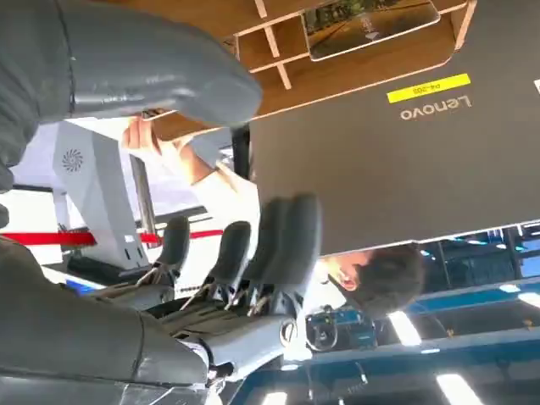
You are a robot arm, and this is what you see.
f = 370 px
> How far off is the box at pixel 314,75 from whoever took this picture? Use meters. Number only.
0.224
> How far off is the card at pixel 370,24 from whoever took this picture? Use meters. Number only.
0.165
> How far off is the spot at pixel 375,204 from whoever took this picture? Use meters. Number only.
0.337
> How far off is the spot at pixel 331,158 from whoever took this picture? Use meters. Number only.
0.364
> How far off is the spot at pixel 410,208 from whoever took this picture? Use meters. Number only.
0.327
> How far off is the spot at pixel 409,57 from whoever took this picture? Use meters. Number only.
0.211
